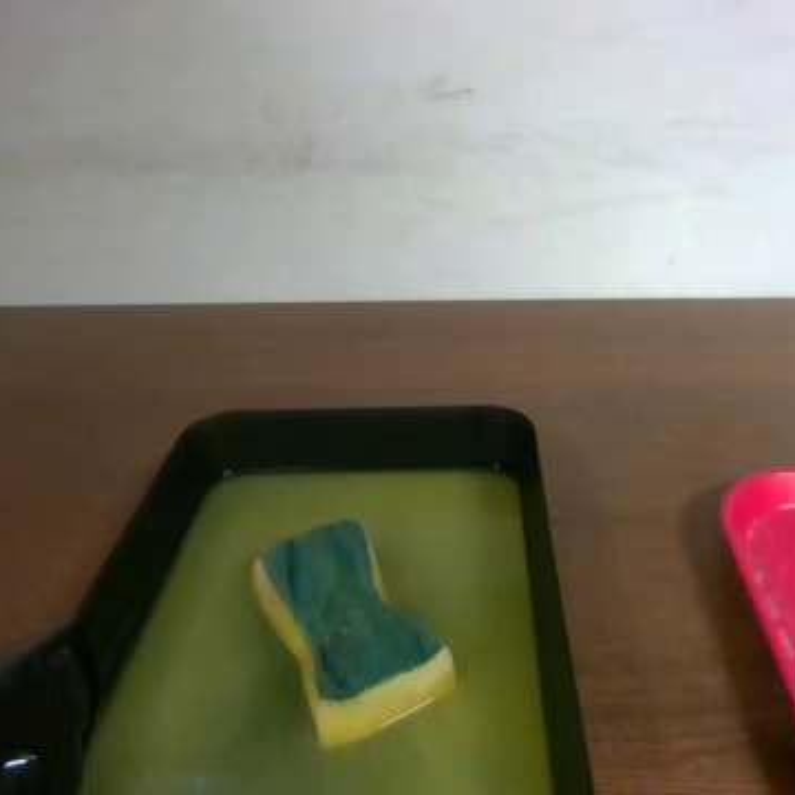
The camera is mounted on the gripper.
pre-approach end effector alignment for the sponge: Left by 1.1 inches, down by 5.0 inches
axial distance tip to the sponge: 4.8 inches
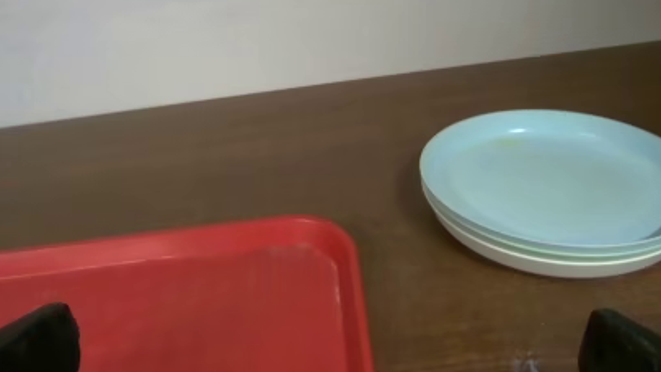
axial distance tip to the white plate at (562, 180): 10.9 inches
